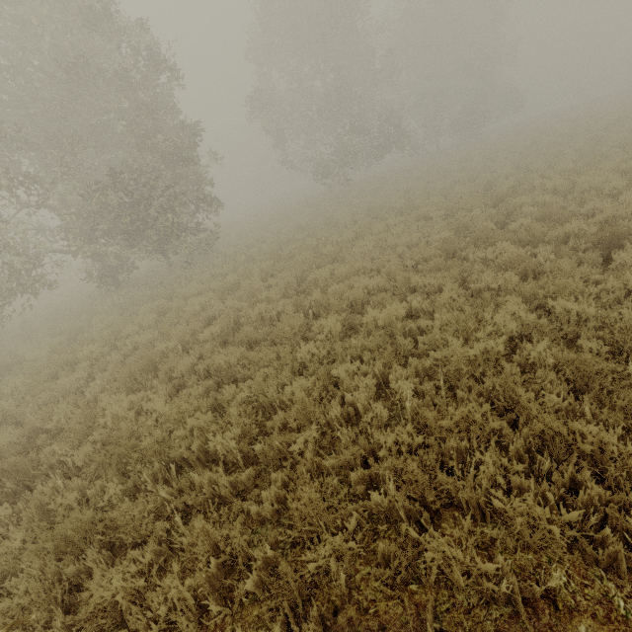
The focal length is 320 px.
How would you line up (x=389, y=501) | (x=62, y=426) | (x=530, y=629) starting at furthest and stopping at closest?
(x=62, y=426)
(x=389, y=501)
(x=530, y=629)

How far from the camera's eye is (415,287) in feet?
26.4

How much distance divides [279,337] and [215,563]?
14.4 feet

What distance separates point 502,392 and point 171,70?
1871 cm

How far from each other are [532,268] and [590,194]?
4721 mm

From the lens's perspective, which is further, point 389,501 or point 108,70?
point 108,70

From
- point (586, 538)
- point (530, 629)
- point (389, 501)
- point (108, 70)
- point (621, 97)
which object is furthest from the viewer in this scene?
point (621, 97)

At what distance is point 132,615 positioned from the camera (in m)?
2.94

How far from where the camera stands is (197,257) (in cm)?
2017

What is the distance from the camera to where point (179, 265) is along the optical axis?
765 inches

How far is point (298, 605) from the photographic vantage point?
9.54ft

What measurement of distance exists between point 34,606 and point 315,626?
300 centimetres

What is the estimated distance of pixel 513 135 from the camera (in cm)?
3109

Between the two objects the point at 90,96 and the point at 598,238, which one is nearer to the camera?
the point at 598,238

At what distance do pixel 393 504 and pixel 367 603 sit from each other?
83cm

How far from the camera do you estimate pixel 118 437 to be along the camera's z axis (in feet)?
17.9

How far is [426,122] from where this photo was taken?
3481 centimetres

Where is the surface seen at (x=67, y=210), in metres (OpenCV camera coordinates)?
(-10.16, -4.30, 12.92)

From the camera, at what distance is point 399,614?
2650 mm

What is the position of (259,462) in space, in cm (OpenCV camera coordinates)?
(-81, 210, 454)

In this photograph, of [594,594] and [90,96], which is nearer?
[594,594]
